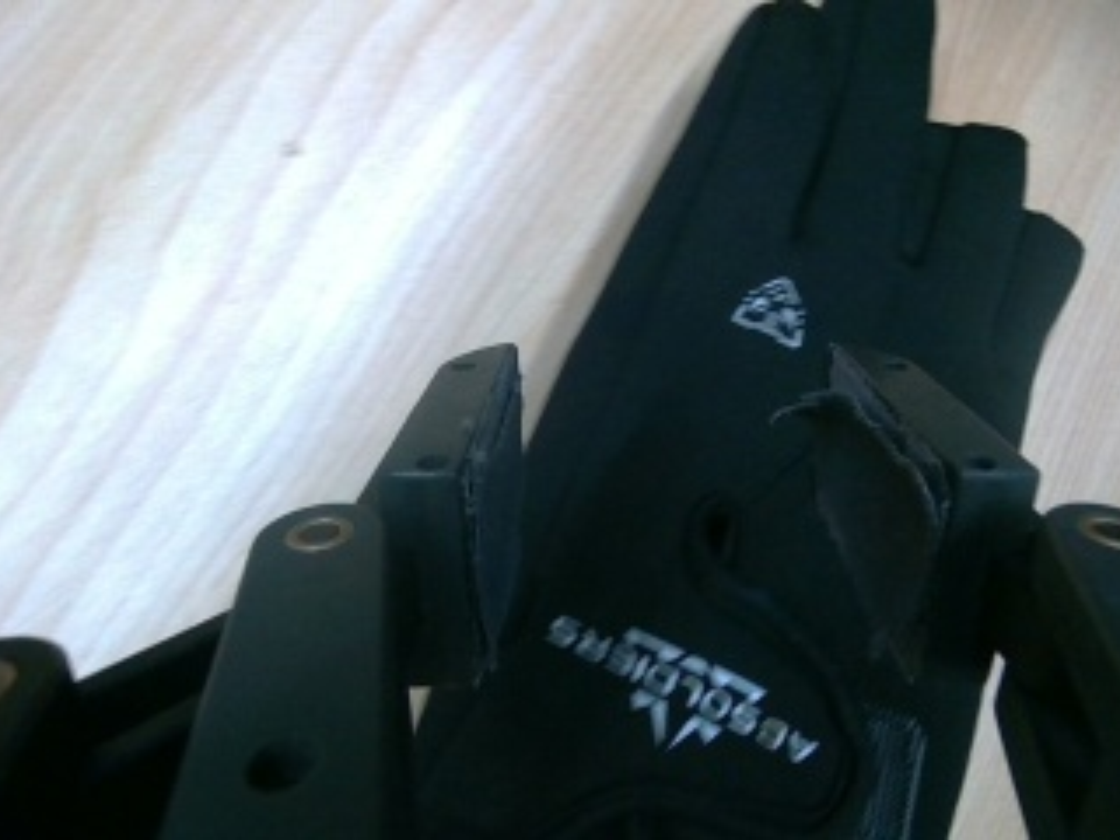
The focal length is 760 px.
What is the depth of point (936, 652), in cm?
8.4
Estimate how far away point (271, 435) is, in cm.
16.6
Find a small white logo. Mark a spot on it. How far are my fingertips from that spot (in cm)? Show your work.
Where the fingertips would meet: pixel (653, 387), depth ≈ 10.8 cm
Small white logo: pixel (673, 677), depth ≈ 14.8 cm
Ahead = object depth - fingertip depth = 14.8 - 10.8 = 4.0 cm
Right of the fingertips ≈ 0.6 cm
Down from the fingertips ≈ 5.5 cm
Total distance = √(ahead² + right² + down²) = √(4.0² + 0.6² + 5.5²) = 6.8 cm
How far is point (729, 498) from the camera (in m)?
0.162
